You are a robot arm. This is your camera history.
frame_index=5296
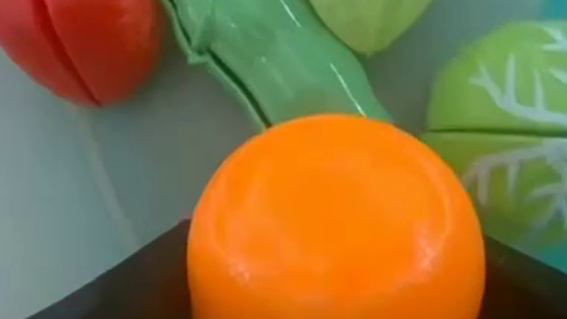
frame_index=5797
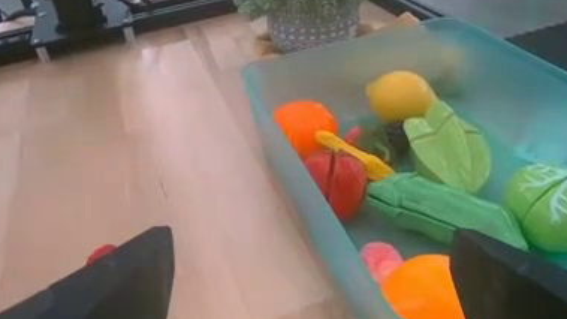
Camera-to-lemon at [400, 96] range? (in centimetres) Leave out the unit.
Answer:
37
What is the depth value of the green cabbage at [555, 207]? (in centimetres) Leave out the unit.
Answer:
25
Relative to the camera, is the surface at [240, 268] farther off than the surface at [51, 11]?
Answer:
No
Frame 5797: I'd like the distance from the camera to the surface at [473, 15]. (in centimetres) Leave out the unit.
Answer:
297
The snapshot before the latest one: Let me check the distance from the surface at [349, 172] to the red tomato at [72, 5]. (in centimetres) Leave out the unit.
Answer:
8
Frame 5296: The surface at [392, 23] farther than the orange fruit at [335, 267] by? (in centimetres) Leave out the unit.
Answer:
5
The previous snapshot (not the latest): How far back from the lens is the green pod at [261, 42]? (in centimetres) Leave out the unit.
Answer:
12
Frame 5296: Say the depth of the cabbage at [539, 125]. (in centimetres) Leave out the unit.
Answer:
11
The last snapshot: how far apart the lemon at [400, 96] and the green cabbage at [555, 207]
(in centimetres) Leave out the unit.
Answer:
15
